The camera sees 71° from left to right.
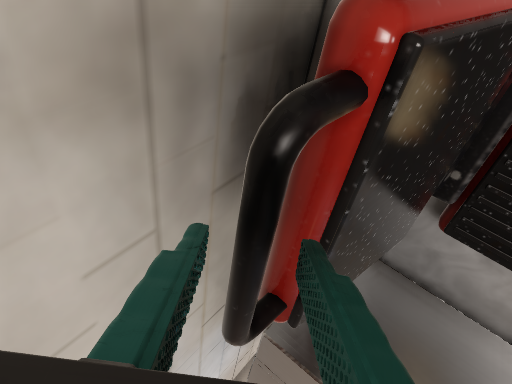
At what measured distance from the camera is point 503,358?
1.660 feet

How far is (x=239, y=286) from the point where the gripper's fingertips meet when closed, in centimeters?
3.0

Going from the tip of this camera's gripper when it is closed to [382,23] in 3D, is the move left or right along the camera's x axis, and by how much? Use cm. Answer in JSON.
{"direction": "right", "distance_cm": 5.9}

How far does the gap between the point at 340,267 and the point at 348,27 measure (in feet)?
0.673

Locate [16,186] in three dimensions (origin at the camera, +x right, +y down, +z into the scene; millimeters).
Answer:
(-182, -4, 270)

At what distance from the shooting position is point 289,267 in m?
0.287

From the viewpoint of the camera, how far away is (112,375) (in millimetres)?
69

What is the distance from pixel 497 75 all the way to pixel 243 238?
243 millimetres

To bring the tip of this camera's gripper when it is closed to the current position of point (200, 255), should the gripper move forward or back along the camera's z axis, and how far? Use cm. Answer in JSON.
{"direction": "back", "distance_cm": 3.0}

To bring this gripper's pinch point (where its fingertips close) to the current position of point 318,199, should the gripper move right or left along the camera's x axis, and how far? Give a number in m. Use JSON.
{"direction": "right", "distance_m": 0.043}

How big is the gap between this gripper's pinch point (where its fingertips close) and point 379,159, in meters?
0.092

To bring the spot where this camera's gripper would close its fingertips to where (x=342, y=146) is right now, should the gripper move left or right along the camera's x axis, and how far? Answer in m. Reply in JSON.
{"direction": "right", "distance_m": 0.051}

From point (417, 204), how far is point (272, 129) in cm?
28.0

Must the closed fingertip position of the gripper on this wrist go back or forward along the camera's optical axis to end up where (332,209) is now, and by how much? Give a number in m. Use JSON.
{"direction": "forward", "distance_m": 0.034}

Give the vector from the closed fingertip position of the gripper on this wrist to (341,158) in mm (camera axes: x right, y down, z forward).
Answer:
(52, -54, 3)

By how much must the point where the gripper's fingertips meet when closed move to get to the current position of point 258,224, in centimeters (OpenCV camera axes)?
(0.3, -1.8, -2.5)

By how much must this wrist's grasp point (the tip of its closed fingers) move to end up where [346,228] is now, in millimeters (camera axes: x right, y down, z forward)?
(66, -8, 46)

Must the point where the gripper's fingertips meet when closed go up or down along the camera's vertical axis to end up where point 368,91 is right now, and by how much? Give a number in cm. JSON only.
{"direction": "up", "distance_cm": 8.5}

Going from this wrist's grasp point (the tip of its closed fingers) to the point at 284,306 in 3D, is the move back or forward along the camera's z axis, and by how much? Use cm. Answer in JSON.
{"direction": "forward", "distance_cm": 11.2}

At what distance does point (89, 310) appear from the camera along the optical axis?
42.5 cm
